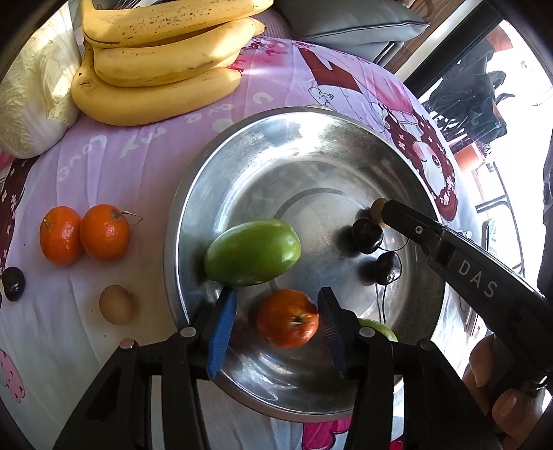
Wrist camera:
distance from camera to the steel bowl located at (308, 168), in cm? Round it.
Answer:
17 centimetres.
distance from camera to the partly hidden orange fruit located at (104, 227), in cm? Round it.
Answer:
9 centimetres.
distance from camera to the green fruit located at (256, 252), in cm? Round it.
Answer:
10 centimetres.
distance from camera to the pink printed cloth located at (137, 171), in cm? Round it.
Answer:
13 centimetres.
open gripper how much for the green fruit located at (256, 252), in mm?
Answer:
33 millimetres.
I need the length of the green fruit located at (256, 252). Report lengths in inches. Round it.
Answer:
2 inches.
